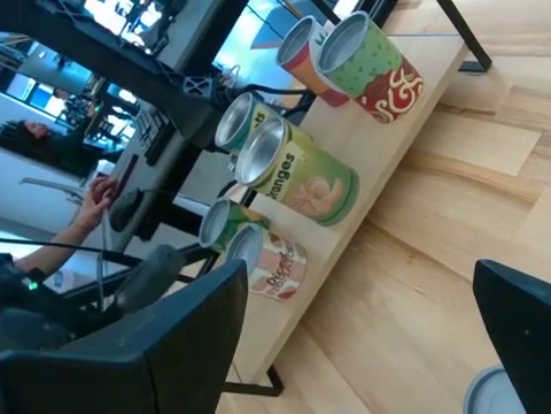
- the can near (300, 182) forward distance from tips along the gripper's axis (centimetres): 22.0
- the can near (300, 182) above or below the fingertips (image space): above
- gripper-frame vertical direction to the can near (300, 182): down
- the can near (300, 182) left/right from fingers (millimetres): 38 to the left
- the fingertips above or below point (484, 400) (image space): above
